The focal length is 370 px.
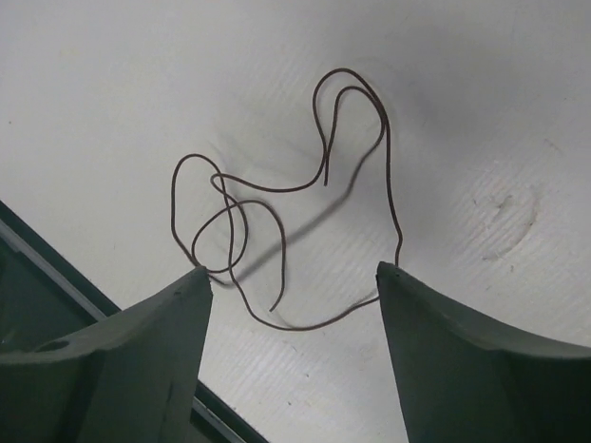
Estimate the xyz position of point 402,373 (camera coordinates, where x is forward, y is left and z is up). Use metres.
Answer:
(0.118, -0.035, -0.049)

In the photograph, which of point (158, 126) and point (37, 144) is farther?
point (37, 144)

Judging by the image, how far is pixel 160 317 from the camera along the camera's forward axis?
0.094 m

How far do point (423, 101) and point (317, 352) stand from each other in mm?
165

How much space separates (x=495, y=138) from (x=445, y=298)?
11.7 cm

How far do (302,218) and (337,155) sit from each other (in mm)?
43

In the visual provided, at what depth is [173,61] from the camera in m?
0.231

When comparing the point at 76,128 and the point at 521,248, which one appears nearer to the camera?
the point at 521,248

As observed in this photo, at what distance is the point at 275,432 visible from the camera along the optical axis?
269 millimetres

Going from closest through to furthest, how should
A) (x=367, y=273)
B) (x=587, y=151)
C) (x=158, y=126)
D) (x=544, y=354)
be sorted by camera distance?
1. (x=544, y=354)
2. (x=587, y=151)
3. (x=367, y=273)
4. (x=158, y=126)

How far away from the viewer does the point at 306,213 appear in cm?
22.5

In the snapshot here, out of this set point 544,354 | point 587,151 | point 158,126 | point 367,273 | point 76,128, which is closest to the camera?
point 544,354

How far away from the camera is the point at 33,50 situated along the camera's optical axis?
0.265 m

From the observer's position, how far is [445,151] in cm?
19.3

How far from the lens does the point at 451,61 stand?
0.600 feet

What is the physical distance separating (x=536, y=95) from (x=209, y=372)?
0.269 metres

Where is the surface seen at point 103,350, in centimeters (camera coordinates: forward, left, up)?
(6.9, 3.6, -2.4)

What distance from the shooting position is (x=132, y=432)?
7.8cm

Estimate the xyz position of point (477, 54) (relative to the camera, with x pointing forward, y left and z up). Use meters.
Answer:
(0.179, -0.088, 0.081)

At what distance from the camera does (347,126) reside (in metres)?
0.206

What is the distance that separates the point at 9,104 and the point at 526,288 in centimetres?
37.6

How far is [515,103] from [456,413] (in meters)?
0.158
